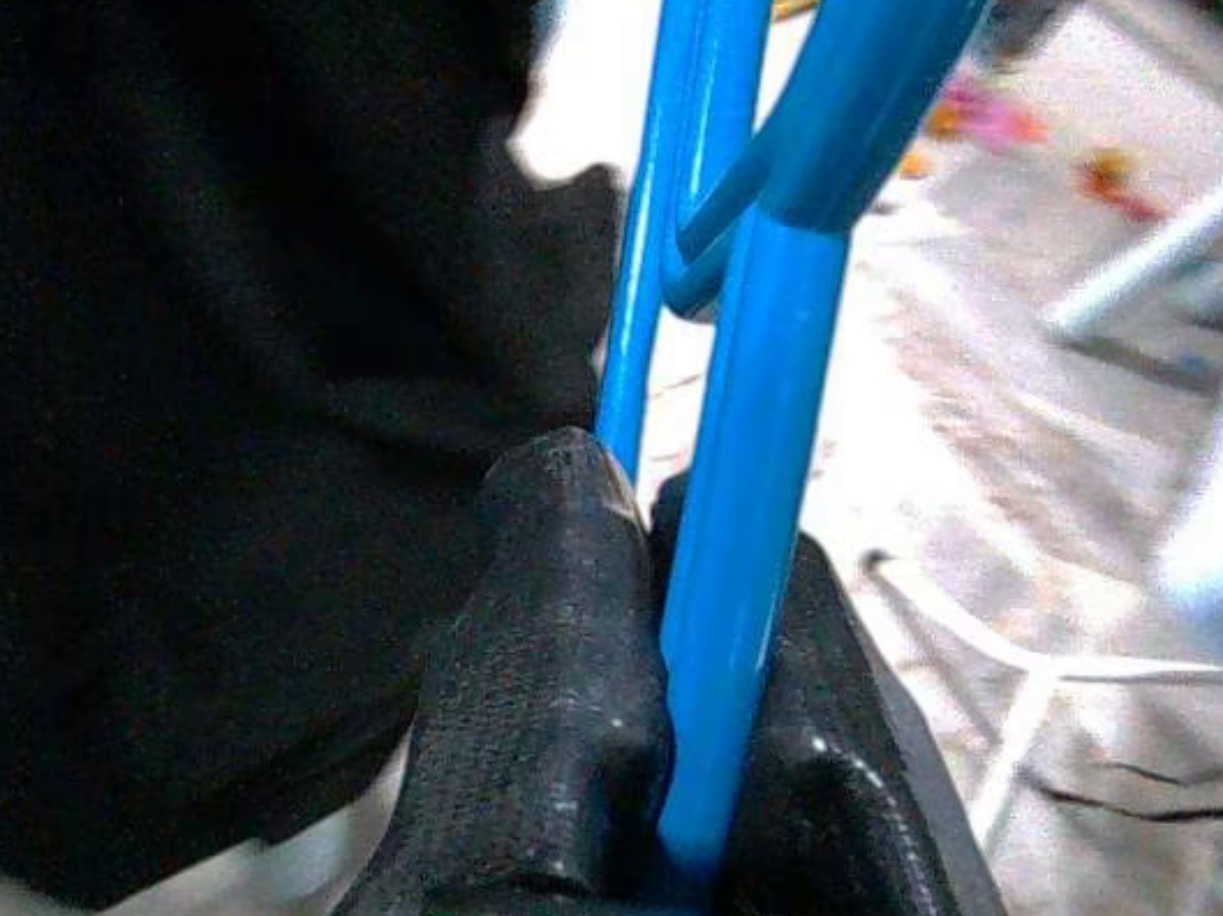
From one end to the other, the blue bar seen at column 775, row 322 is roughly 4.0 cm.
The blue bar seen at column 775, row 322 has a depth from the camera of 5.8 cm.
